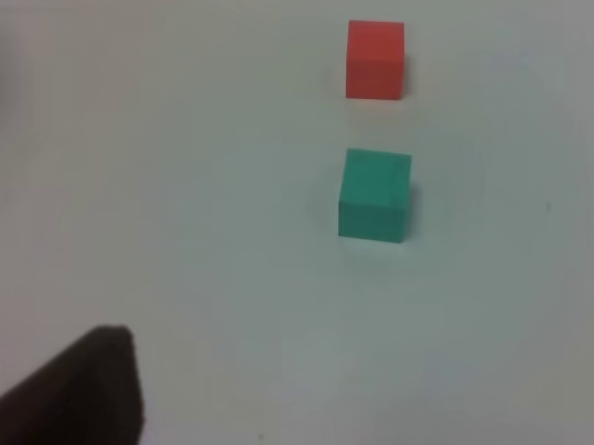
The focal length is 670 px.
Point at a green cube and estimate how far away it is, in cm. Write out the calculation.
Pixel: (373, 205)
Endpoints: (369, 238), (380, 152)
Apparent size = √((380 − 369)² + (238 − 152)²) = 87 px
Real size ≈ 5.3 cm
Distance from the camera = focal length × real size / apparent size = 670 × 5.3 / 87 = 40.8 cm
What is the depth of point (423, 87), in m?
0.504
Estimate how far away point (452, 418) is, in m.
0.351
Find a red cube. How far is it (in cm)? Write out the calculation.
Pixel: (376, 43)
Endpoints: (374, 98), (377, 22)
Apparent size = √((377 − 374)² + (98 − 22)²) = 76 px
Real size ≈ 5.4 cm
Distance from the camera = focal length × real size / apparent size = 670 × 5.4 / 76 = 47.6 cm
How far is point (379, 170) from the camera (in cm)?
39.8
